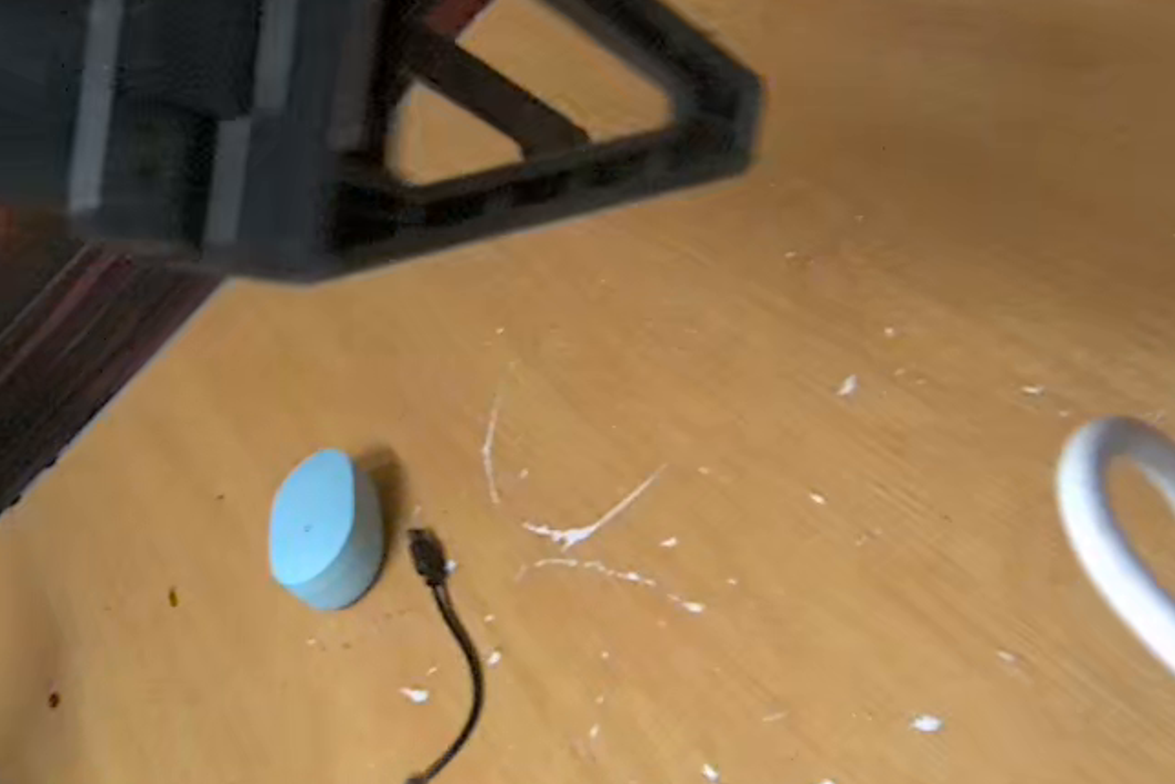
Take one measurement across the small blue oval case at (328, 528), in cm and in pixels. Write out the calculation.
True span ≈ 5.8 cm
Opposite edges: (328, 450), (328, 609)
Span in the image = 609 - 450 = 159 px
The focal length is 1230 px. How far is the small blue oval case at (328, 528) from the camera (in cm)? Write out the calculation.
Distance from the camera = focal length × true span / span in the image = 1230 × 5.8 / 159 = 44.9 cm
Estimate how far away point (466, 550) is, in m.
0.433
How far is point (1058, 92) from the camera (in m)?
0.396
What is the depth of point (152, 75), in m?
0.167
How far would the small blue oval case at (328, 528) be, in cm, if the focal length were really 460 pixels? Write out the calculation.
Distance from the camera = focal length × true span / span in the image = 460 × 5.8 / 159 = 16.8 cm
